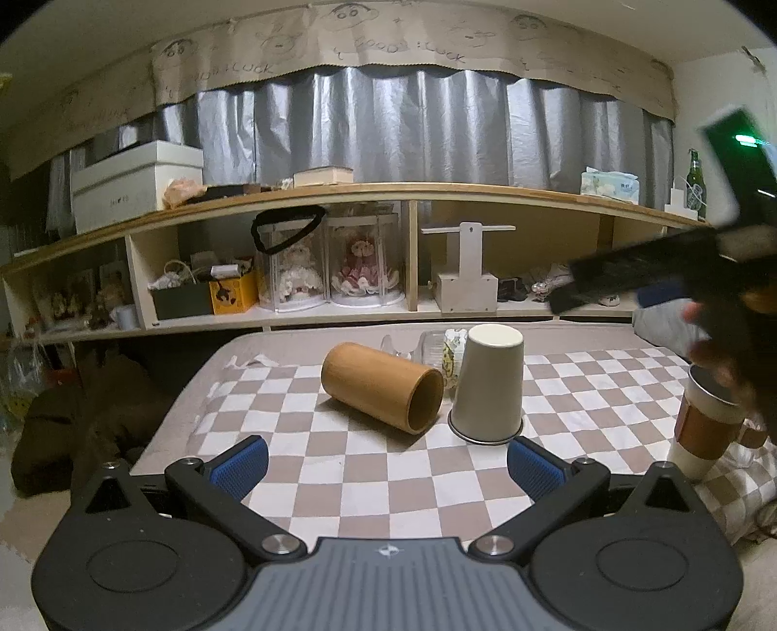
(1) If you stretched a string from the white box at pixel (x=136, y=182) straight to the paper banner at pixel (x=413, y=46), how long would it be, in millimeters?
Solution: 827
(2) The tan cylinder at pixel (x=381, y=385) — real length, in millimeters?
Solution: 135
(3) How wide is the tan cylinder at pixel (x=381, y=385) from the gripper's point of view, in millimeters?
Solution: 67
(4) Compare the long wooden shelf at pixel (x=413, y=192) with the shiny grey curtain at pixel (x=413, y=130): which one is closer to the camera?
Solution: long wooden shelf
